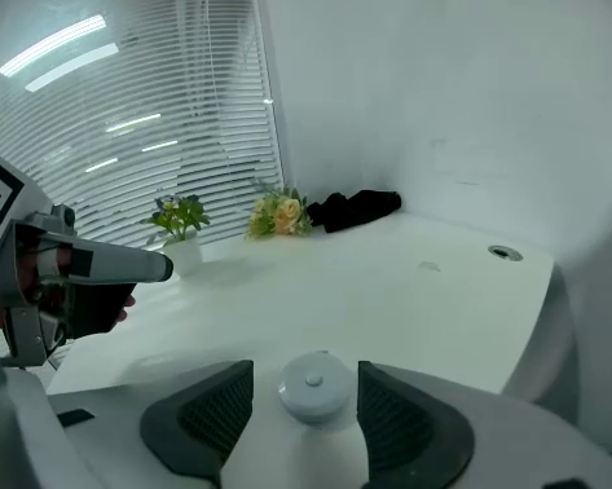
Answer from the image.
**Question:** How much distance separates the camera from pixel (196, 285)? No need to be exact.
**Answer:** Somewhere near 30 cm.

**Question:** How much distance separates the camera from pixel (349, 286)? No need to be exact.
**Answer:** Somewhere near 25 cm.

**Question:** How much distance separates the camera from pixel (144, 234)? No need to be exact.
**Answer:** Somewhere near 47 cm.

**Question:** How much distance separates the camera from pixel (220, 215)? No need to be exact.
**Answer:** Somewhere near 56 cm.

**Question:** How much distance separates the camera from pixel (320, 131)? No need to be exact.
**Answer:** Somewhere near 59 cm.

**Question:** How much distance separates the camera from pixel (220, 172)? No need to be exact.
**Answer:** Somewhere near 54 cm.

